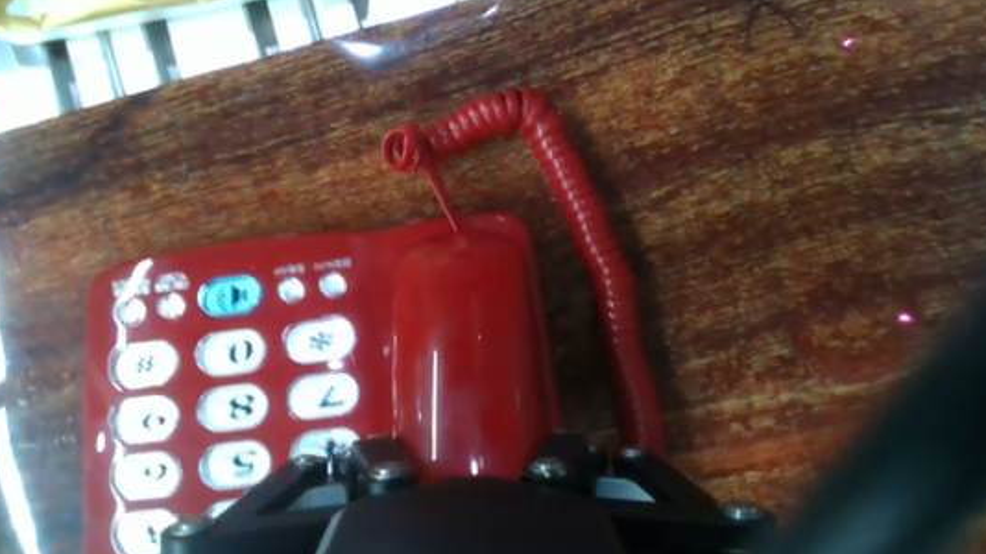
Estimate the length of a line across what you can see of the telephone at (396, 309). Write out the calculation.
Actual size ≈ 19.3 cm
Endpoints: (87, 372), (624, 263)
Size in pixels = √((624 − 87)² + (372 − 263)²) = 548 px
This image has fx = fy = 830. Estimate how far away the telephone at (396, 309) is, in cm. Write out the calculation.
Distance from the camera = focal length × actual size / size in pixels = 830 × 19.3 / 548 = 29.2 cm
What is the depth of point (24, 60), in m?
0.32
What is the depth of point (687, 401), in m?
0.31
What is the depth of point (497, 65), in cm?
31.8
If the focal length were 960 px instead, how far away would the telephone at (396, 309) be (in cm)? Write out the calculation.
Distance from the camera = focal length × actual size / size in pixels = 960 × 19.3 / 548 = 33.8 cm
